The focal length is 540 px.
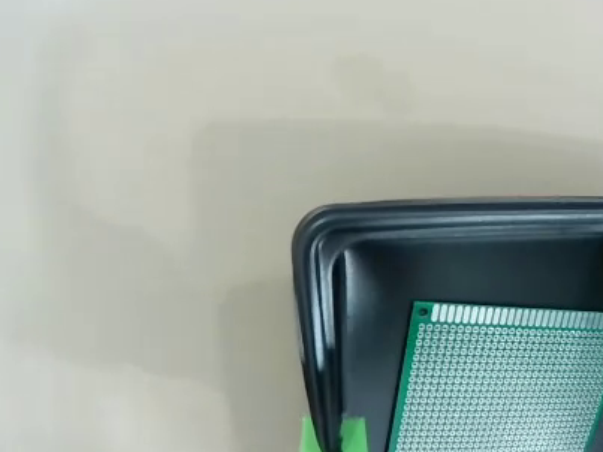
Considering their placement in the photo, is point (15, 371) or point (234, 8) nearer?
point (234, 8)

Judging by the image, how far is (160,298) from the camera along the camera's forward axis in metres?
0.157

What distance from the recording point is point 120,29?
0.460 ft

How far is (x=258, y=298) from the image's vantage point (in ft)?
0.516

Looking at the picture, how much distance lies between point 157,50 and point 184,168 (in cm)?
3.4

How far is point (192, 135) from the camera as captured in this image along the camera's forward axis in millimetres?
147

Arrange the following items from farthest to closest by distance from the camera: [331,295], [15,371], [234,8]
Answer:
1. [15,371]
2. [234,8]
3. [331,295]

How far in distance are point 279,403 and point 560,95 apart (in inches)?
5.04

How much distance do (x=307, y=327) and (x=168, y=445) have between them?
0.089 meters

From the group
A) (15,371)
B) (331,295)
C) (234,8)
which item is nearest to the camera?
(331,295)

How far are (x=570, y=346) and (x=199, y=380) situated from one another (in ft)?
0.380

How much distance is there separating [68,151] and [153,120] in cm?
2.7

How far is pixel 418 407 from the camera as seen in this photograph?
5.95 inches

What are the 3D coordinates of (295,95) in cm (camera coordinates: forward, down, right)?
(14.5, -3.6, -0.2)

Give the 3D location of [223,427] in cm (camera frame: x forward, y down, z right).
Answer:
(16.7, 6.5, -2.6)

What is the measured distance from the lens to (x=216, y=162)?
0.488ft

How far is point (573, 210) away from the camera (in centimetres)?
11.4

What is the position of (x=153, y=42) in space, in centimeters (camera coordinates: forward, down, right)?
(14.1, -5.1, -4.1)

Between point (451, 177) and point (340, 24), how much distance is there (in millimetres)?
52

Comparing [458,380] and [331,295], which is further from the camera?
[458,380]

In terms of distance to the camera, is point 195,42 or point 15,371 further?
point 15,371

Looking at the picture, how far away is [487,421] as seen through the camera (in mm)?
153

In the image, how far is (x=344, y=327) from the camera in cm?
13.9
